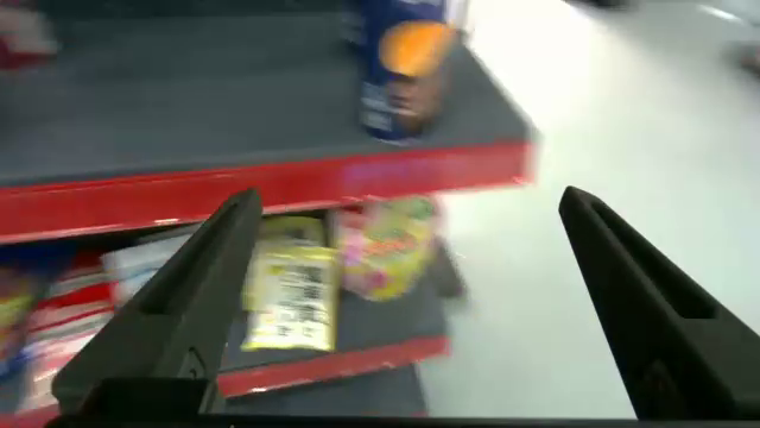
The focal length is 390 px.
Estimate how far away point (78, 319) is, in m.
0.595
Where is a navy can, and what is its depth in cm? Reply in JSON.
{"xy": [407, 31], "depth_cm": 24.3}
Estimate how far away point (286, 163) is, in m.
0.294
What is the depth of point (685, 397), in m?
0.073
